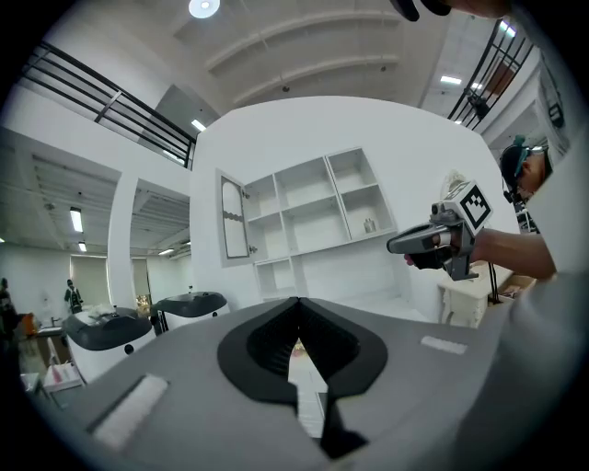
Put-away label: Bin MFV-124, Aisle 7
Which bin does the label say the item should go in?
Bin MFV-124
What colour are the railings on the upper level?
The railings are black.
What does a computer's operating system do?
It manages the computer's hardware and lets other programs run on it.
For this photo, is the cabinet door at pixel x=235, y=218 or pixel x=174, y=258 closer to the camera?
the cabinet door at pixel x=235, y=218
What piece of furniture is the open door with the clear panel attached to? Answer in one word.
Cabinet
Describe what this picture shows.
A wide fisheye view of a large indoor room shows a gripper in front of shelving, with a person at the right holding a similar device and railings above.
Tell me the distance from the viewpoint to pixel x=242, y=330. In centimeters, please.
5.3 cm
